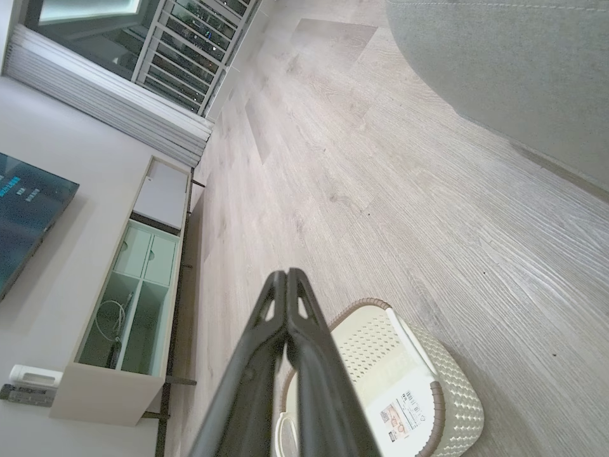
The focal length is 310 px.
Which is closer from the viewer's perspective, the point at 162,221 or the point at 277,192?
the point at 277,192

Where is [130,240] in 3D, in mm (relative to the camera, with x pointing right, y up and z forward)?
(-990, -69, 1746)

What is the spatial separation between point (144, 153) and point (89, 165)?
0.802 meters

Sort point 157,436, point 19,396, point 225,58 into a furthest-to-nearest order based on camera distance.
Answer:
point 225,58, point 157,436, point 19,396

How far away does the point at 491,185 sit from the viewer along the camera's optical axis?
56.9cm

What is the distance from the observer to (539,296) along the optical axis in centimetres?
45.1

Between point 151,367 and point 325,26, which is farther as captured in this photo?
point 325,26

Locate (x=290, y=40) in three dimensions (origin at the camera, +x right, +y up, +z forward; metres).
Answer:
(-0.096, 1.329, 2.222)

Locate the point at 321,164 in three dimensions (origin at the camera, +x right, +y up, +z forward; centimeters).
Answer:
(6.1, 22.7, 113.1)

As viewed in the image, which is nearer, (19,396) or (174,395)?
(19,396)

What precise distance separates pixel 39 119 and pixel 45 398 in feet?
8.644

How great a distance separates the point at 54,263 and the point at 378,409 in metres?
1.944

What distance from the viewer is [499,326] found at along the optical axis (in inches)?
18.82

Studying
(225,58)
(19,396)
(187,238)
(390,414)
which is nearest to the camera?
(390,414)

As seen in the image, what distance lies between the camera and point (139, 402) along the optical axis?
1.245m

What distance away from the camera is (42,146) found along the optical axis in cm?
244.6

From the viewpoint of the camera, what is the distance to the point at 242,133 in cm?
237.9

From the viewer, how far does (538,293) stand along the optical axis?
1.489ft

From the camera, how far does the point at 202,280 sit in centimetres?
186.4

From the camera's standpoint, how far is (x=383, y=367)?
584 millimetres

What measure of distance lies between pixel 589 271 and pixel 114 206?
8.993 feet

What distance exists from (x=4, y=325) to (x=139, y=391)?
2.474 feet

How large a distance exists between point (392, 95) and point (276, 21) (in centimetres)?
256.8
